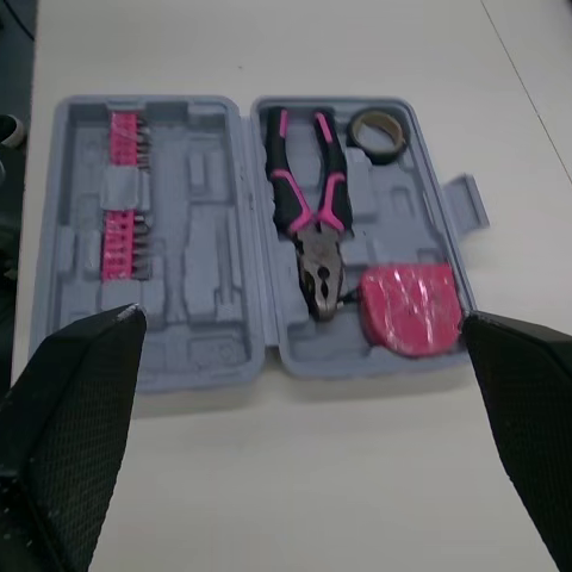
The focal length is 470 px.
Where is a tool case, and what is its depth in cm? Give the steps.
Pixel: (221, 298)
Endpoints: (41, 244), (458, 244)
Size in the image = 458 − 41 = 417 px
Real size ≈ 24.6 cm
Depth = focal length × real size / size in the image = 470 × 24.6 / 417 = 27.7 cm
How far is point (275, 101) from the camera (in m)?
0.322
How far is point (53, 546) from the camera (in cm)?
6.2
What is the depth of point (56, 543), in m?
0.063
